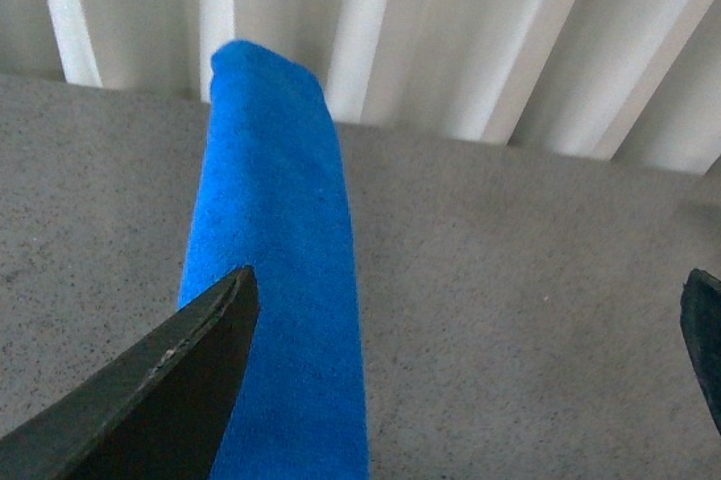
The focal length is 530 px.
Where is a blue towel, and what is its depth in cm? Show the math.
Location: (273, 214)
Edges: (184, 271), (352, 259)
Size in the image = √((352 - 184)² + (271 - 259)²) = 168 px
Physical size ≈ 9.8 cm
Distance = focal length × physical size / size in the image = 530 × 9.8 / 168 = 30.9 cm
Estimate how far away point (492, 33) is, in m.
0.592
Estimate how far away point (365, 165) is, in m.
0.592
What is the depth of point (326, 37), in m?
0.581
